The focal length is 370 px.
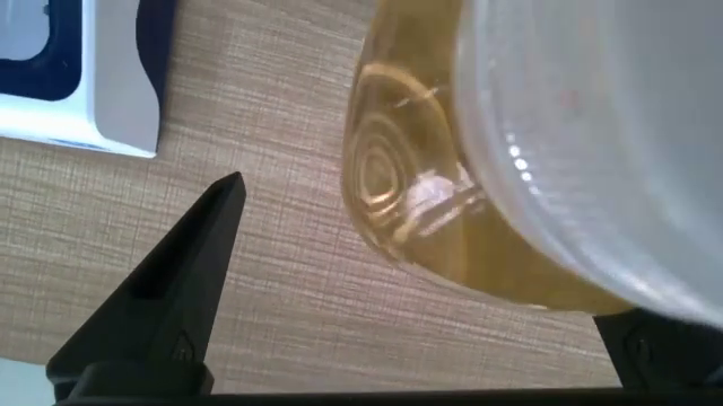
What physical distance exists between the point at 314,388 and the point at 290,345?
0.088 ft

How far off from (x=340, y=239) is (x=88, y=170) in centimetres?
13.3

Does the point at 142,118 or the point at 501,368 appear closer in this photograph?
the point at 142,118

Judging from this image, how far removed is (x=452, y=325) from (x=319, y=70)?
15.4 cm

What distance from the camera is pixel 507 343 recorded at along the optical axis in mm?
204

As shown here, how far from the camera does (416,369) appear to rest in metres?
0.20

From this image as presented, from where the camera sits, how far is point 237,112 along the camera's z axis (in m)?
0.19

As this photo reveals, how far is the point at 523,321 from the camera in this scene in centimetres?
20.4

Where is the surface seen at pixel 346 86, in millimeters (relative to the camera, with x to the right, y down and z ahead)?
(-8, -59, 190)

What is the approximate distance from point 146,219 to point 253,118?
7.6 centimetres

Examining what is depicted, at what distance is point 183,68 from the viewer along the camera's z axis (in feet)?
0.61

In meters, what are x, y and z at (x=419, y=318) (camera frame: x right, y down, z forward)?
(0.032, 0.064, 0.199)

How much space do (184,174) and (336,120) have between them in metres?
0.08

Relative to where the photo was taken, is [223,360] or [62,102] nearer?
[62,102]

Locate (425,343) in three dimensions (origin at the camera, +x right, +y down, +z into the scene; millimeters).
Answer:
(35, 78, 201)

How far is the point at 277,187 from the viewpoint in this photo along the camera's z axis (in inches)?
7.51

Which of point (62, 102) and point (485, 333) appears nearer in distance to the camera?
point (62, 102)

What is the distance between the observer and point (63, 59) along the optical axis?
12.2 centimetres

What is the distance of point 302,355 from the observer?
196 millimetres

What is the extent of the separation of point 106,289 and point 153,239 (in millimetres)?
35

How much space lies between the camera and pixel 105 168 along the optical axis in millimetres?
185
